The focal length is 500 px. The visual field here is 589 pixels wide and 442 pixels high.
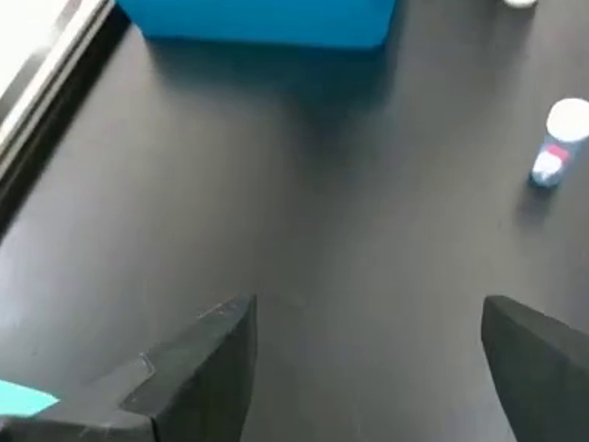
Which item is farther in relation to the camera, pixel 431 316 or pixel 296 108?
pixel 296 108

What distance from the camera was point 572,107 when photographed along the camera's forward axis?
288 mm

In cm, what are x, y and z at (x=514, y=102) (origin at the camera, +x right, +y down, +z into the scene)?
(16.9, -9.1, 37.1)

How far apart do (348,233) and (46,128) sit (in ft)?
0.919

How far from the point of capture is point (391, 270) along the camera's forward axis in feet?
1.073

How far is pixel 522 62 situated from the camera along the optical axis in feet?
1.272

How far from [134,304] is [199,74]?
20.8 cm

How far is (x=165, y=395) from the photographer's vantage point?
6.3 cm

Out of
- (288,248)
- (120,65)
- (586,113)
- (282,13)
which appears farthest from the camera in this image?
(120,65)

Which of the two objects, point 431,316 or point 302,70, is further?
point 302,70

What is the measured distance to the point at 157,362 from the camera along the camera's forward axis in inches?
2.87

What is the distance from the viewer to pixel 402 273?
32.4cm

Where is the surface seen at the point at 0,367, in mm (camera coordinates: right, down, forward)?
(-197, 98, 344)

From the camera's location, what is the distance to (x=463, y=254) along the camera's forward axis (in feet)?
1.060

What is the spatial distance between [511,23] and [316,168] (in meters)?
0.211

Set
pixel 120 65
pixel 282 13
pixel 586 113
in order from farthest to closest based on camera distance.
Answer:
pixel 120 65
pixel 282 13
pixel 586 113

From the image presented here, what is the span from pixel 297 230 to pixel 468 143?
0.142 meters

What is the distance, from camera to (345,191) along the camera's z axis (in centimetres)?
36.2

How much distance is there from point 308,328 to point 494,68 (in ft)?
0.832

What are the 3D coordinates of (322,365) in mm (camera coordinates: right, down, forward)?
(17, 89, 306)

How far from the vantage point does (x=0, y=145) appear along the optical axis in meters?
0.419

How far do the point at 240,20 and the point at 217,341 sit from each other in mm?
393
